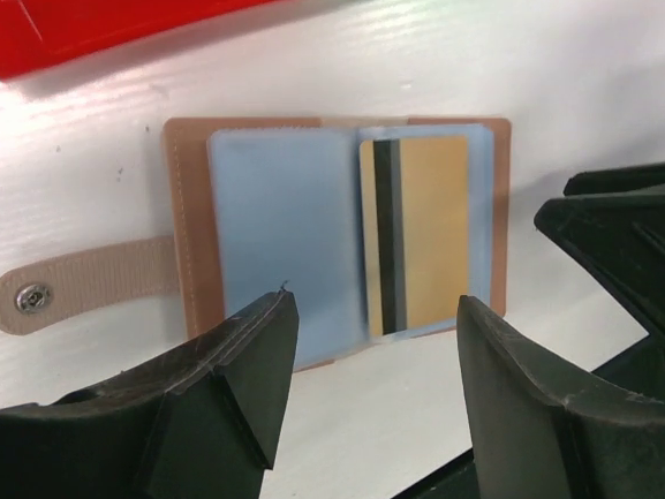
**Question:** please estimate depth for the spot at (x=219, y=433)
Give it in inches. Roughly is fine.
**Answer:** Approximately 4 in.

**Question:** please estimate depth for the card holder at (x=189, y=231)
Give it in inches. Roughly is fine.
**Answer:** Approximately 8 in.

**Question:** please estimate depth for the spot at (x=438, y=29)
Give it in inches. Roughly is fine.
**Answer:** Approximately 9 in.

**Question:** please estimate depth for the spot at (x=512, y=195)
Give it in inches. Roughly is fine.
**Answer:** Approximately 10 in.

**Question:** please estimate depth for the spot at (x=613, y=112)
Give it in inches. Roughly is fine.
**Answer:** Approximately 11 in.

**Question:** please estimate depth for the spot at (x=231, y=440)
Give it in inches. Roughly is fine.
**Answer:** Approximately 4 in.

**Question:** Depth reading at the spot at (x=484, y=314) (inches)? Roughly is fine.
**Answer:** Approximately 5 in.

